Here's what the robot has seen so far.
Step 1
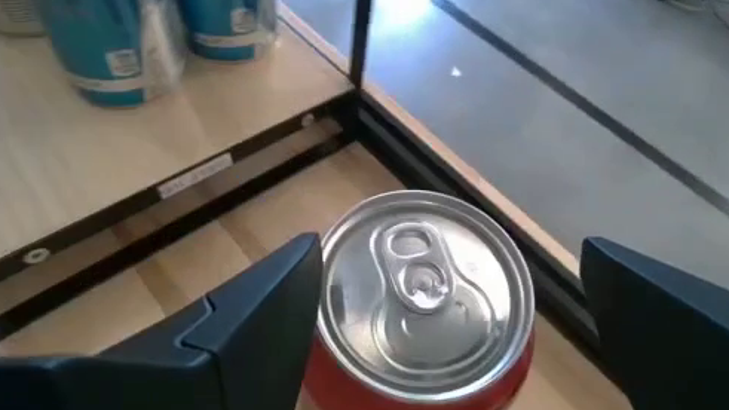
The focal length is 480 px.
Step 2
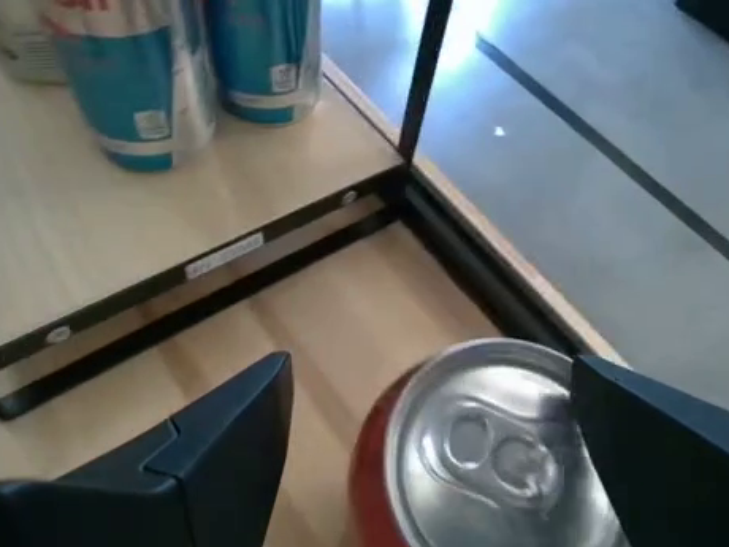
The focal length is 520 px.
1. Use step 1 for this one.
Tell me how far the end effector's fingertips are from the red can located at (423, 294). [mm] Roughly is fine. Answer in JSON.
{"value_mm": 15}
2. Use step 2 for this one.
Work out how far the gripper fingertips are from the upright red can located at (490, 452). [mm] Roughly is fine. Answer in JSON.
{"value_mm": 21}
